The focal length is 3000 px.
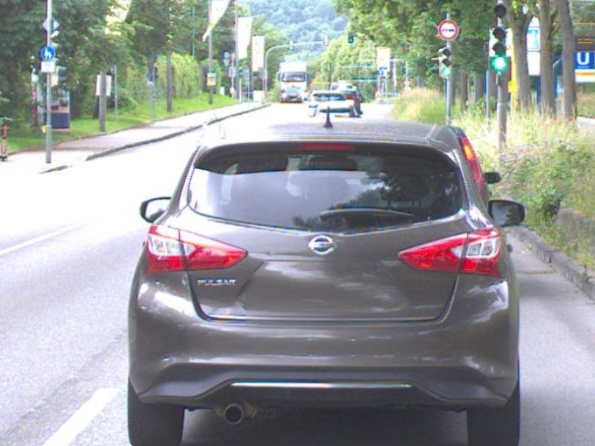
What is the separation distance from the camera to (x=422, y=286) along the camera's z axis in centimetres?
1265

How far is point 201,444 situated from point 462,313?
1437 millimetres

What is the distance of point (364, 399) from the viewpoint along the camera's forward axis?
12.5 meters

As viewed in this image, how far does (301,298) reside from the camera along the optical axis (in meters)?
12.6

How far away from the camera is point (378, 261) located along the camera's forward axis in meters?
12.7

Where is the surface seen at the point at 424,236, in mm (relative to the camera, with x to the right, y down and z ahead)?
(542, 54, 12794)

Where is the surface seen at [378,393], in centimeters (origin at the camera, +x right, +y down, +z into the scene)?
(34, 71, 1263)

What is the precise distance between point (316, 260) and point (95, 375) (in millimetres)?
5183

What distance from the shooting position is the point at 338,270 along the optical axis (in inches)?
497

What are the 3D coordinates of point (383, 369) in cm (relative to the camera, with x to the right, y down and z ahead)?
(36, 61, 1255)

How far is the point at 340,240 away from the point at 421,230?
0.36 meters

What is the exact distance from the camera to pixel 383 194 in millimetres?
12837

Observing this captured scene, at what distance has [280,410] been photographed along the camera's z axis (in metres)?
12.7

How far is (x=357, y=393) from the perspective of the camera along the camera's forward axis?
1265 centimetres

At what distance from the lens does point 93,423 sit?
48.6 ft
